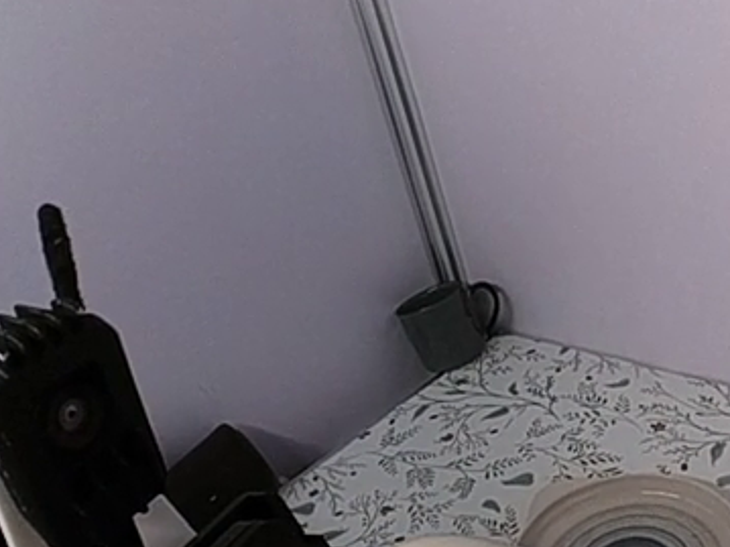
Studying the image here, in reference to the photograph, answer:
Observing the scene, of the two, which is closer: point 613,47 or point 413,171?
point 613,47

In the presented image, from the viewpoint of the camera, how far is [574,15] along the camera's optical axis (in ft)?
1.941

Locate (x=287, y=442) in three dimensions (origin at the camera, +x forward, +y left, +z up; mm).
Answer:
(810, 94, -200)

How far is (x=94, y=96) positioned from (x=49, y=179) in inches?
3.62

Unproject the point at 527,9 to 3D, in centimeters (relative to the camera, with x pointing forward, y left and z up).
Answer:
(63.1, -15.3, 26.0)

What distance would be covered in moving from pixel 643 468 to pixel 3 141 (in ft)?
2.176

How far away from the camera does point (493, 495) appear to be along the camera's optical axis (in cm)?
61.1

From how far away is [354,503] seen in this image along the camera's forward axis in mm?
666

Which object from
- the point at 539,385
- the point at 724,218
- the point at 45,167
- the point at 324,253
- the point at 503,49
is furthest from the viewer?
the point at 324,253

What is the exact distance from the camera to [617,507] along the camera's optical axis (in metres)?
0.521

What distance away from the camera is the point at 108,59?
0.642 meters

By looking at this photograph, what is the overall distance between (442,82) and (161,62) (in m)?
0.313

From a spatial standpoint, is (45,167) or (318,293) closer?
(45,167)

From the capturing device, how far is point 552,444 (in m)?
0.646

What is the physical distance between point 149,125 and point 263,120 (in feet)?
0.429

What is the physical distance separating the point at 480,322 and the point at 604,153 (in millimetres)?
303

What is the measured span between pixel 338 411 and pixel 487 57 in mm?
454

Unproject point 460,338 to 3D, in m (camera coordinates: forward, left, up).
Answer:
(0.840, -0.117, -0.080)

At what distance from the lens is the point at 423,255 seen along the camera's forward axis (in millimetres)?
900

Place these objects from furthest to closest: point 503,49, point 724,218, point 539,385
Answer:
point 539,385 > point 503,49 > point 724,218

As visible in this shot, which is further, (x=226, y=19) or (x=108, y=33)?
(x=226, y=19)

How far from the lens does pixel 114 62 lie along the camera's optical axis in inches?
25.45

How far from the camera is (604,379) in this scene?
709 mm
